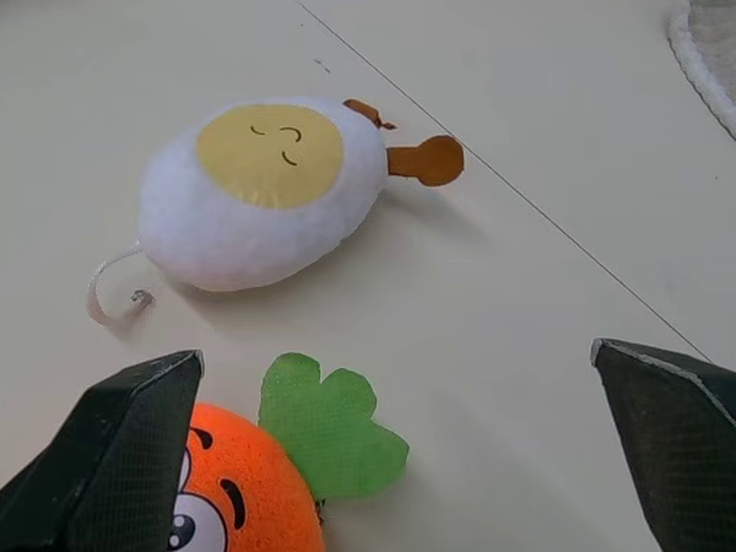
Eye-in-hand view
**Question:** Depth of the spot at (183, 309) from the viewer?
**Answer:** The spot at (183, 309) sits about 198 mm away.

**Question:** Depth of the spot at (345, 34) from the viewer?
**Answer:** The spot at (345, 34) sits about 302 mm away.

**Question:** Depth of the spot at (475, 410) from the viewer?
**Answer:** The spot at (475, 410) sits about 195 mm away.

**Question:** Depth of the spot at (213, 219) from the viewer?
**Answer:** The spot at (213, 219) sits about 188 mm away.

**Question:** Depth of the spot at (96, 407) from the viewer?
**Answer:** The spot at (96, 407) sits about 70 mm away.

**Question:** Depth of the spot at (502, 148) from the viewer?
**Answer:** The spot at (502, 148) sits about 279 mm away.

